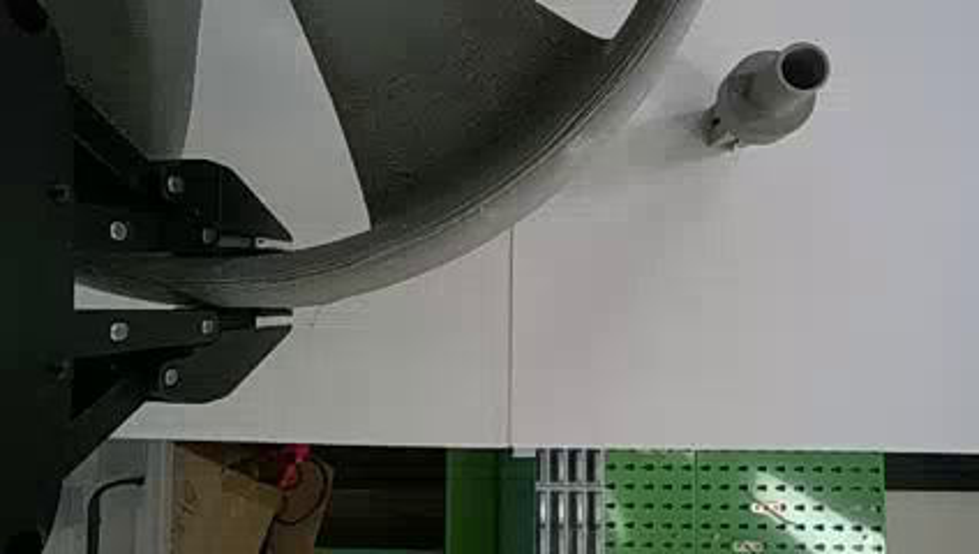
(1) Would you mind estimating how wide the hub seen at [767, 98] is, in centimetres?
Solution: Roughly 6.6 cm.
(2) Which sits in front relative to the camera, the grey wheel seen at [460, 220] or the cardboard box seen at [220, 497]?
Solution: The grey wheel.
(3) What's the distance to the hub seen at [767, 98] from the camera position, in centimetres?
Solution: Roughly 35.9 cm.
